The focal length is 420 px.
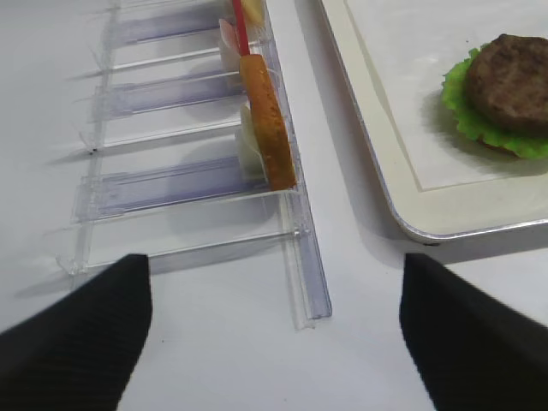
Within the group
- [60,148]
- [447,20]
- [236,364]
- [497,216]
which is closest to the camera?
[236,364]

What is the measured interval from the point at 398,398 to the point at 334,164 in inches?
6.82

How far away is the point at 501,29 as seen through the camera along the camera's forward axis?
408 mm

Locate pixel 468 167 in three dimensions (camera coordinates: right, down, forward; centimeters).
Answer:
(14.9, -1.4, 32.5)

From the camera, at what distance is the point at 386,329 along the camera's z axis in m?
0.267

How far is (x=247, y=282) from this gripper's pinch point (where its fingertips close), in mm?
179

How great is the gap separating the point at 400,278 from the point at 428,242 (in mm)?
32

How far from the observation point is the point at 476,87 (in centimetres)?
31.6

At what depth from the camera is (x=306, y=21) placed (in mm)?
454

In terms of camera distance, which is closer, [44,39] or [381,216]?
[381,216]

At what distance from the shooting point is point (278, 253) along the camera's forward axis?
0.997 ft

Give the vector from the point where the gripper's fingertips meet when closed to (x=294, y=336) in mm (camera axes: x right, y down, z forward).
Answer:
(12, 68, 149)

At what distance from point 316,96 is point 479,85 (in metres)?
0.137

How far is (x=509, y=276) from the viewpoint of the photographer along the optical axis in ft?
0.911

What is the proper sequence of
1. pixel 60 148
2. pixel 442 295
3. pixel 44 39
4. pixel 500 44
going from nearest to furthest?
1. pixel 442 295
2. pixel 500 44
3. pixel 60 148
4. pixel 44 39

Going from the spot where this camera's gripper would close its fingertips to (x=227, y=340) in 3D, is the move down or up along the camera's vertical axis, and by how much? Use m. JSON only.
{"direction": "down", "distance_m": 0.072}

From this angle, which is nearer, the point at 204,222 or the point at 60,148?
the point at 204,222

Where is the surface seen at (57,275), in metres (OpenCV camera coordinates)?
(-0.161, 0.066, 0.313)

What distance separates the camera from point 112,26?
487 mm

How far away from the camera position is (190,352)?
272mm

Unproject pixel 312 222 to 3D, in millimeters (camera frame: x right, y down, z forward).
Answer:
(28, 27, 316)

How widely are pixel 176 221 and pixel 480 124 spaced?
0.244 metres

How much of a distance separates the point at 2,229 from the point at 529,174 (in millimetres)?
413

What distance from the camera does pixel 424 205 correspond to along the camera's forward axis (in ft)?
1.025

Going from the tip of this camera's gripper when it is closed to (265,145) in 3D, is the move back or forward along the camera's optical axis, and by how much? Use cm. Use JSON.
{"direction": "forward", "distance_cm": 14.1}

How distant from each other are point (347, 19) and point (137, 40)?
230 millimetres

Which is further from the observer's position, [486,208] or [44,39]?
[44,39]
